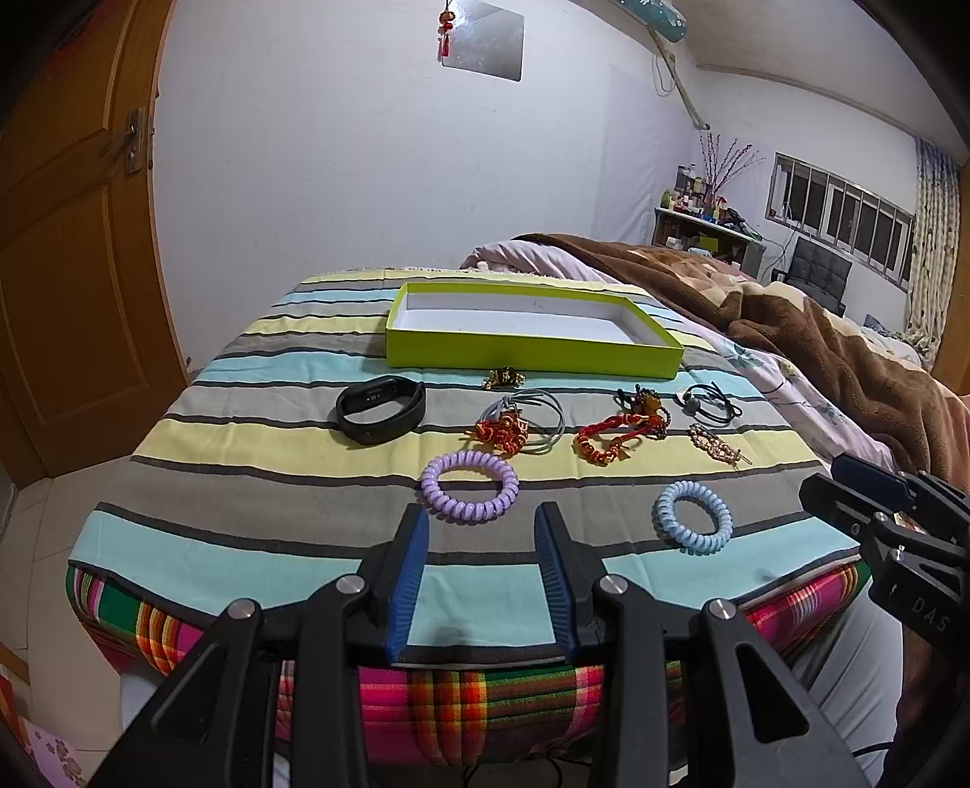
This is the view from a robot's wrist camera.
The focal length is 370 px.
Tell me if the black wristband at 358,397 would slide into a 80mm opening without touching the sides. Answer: Yes
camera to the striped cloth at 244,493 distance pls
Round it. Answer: 18cm
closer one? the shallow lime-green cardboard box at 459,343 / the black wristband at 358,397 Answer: The black wristband
